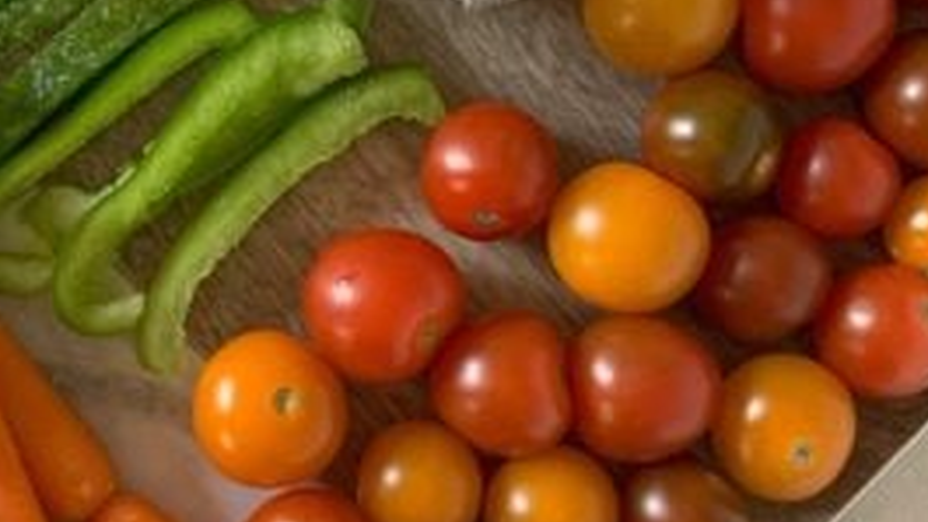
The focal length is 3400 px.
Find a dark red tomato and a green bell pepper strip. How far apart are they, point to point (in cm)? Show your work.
Dark red tomato: pixel (383, 303), depth ≈ 58.6 cm
Green bell pepper strip: pixel (36, 92), depth ≈ 59.6 cm
Difference in the image plane ≈ 7.0 cm
Depth difference = 59.6 - 58.6 = 1.0 cm
Total distance = √(difference in the image plane² + depth difference²) = √(7.0² + 1.0²) = 7.1 cm
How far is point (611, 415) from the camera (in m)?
0.59
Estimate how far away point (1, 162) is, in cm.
60.0
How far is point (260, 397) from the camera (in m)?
0.59
